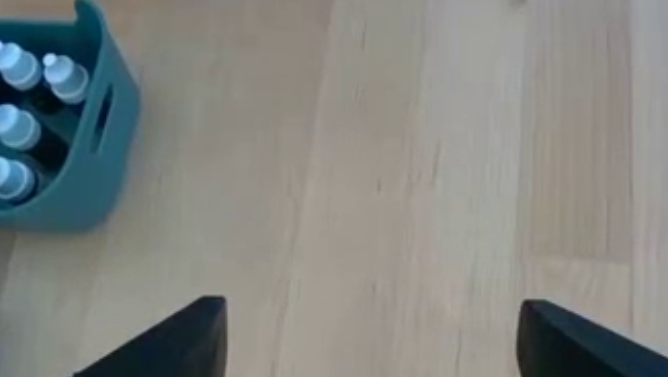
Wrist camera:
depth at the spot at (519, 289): 0.276 metres.
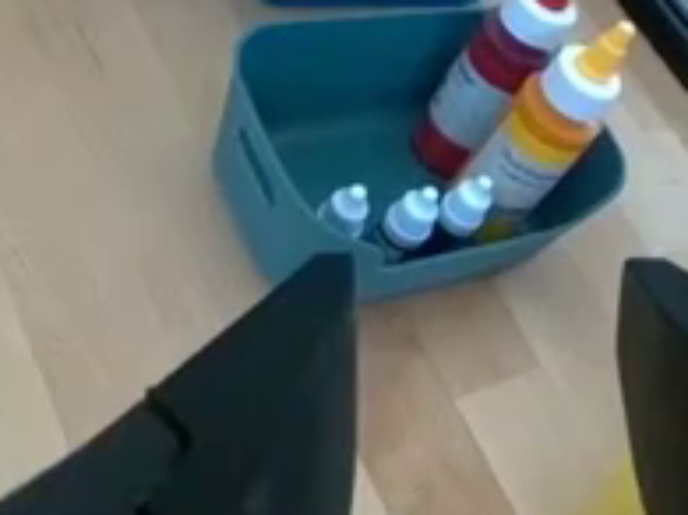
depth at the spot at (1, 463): 0.363 metres.
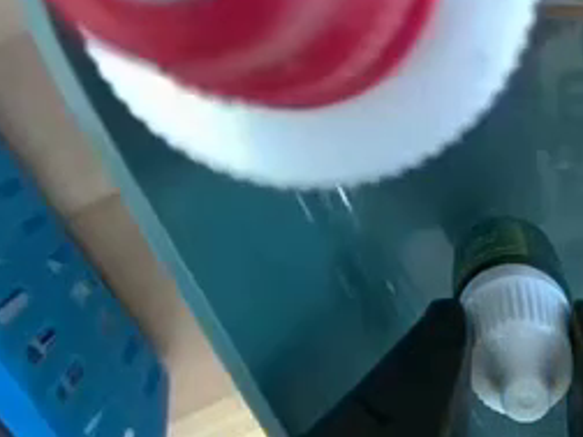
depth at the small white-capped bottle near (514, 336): 0.091 metres.
